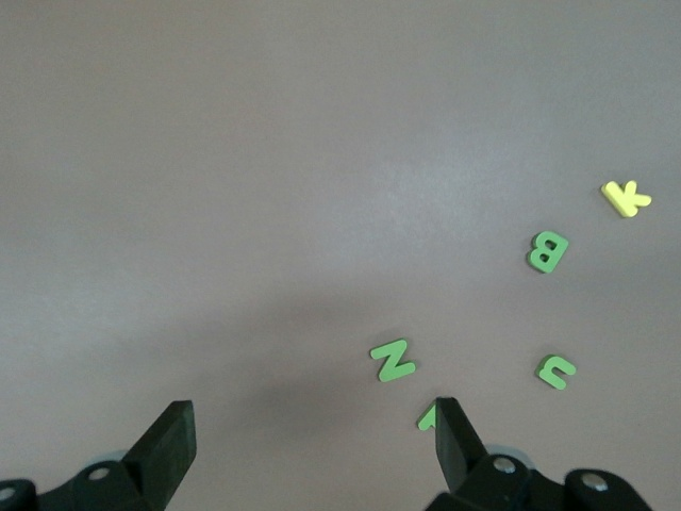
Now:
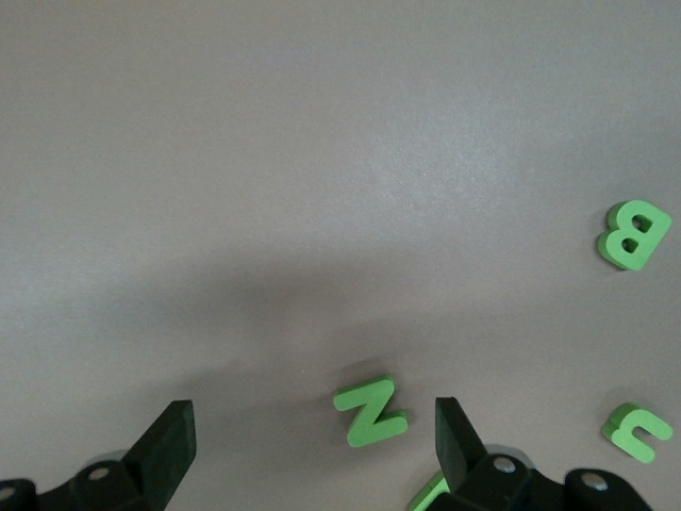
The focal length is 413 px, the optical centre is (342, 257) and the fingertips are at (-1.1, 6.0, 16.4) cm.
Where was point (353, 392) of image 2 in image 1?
[382, 347]
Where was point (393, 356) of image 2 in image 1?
[405, 326]
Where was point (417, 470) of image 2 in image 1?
[422, 398]
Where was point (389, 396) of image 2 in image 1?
[404, 350]
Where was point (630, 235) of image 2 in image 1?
[544, 252]
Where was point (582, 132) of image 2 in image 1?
[516, 191]
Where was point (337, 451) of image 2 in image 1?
[373, 387]
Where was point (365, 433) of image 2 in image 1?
[390, 373]
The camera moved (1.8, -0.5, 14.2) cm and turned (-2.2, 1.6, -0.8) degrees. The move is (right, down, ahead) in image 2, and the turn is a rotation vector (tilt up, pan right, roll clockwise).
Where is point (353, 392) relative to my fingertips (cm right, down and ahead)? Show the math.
In image 1: (382, 347)
Lens distortion: small
Without the rotation = (382, 347) rotated by (2.2, -1.6, 0.8) degrees = (369, 331)
Shift in y = 331 − 392 = -61 px
Pixels from centre = 331 − 257 = 74 px
Depth = (focal length × move down − pixels from centre × move ahead) ÷ shift = (413 × (-0.5) − 74 × 14.2) ÷ (-61) = (-206.5 − 1050.8) ÷ (-61) = -1257.3 ÷ (-61) = 20.6 cm
Right of the camera = (x − centre x) × depth ÷ focal length = (353 − 342) × 20.6 ÷ 413 = 0.5 cm
Down from the camera = (y − centre y) × depth ÷ focal length = (392 − 257) × 20.6 ÷ 413 = 6.7 cm
Offset = (right, down, depth) − fingertips = (0.5, 6.7, 20.6) − (-1.1, 6.0, 16.4) = (1.6, 0.7, 4.2) cm
Between the fingers? no
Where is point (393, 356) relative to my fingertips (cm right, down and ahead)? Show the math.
In image 1: (405, 326)
Lens distortion: small
Without the rotation = (405, 326) rotated by (2.2, -1.6, 0.8) degrees = (392, 310)
Shift in y = 310 − 356 = -46 px
Pixels from centre = 310 − 257 = 53 px
Depth = (focal length × move down − pixels from centre × move ahead) ÷ shift = (413 × (-0.5) − 53 × 14.2) ÷ (-46) = (-206.5 − 752.6) ÷ (-46) = -959.1 ÷ (-46) = 20.9 cm
Right of the camera = (x − centre x) × depth ÷ focal length = (393 − 342) × 20.9 ÷ 413 = 2.6 cm
Down from the camera = (y − centre y) × depth ÷ focal length = (356 − 257) × 20.9 ÷ 413 = 5.0 cm
Offset = (right, down, depth) − fingertips = (2.6, 5.0, 20.9) − (-1.1, 6.0, 16.4) = (3.7, -1.0, 4.5) cm
Between the fingers? no
